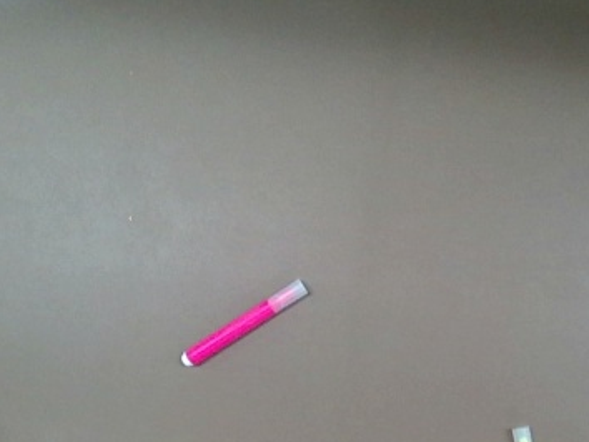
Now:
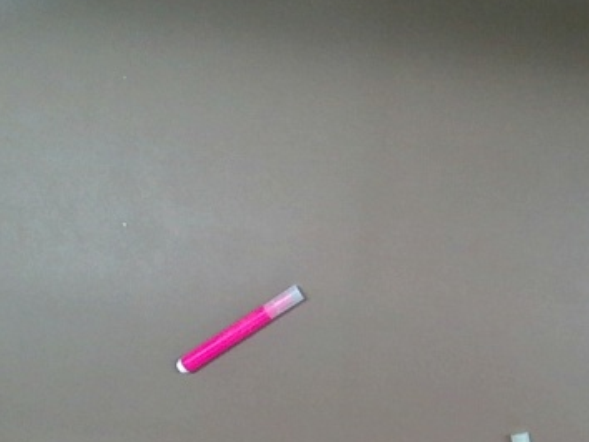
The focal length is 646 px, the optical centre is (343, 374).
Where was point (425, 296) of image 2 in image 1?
[427, 291]
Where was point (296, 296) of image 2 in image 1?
[300, 290]
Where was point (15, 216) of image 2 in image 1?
[22, 210]
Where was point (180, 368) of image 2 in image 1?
[185, 361]
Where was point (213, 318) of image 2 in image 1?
[218, 311]
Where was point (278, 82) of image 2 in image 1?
[283, 78]
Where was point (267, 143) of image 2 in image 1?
[271, 139]
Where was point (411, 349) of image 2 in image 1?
[414, 344]
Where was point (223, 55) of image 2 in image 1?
[229, 51]
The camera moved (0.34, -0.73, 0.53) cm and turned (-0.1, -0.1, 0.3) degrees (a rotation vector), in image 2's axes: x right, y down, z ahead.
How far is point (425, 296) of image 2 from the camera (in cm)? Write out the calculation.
Same point in image 1: (427, 291)
Lens distortion: small
Corrected for the turn = (427, 291) rotated by (0.1, 0.1, -0.3) degrees = (428, 289)
Disparity in y = 289 - 296 = -7 px, too small to triangulate
Depth by eye ≈ 59.4 cm
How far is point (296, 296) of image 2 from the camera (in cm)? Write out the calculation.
Same point in image 1: (300, 290)
Lens distortion: small
Corrected for the turn = (300, 290) rotated by (0.1, 0.1, -0.3) degrees = (301, 289)
Disparity in y = 289 - 296 = -7 px, too small to triangulate
Depth by eye ≈ 59.7 cm
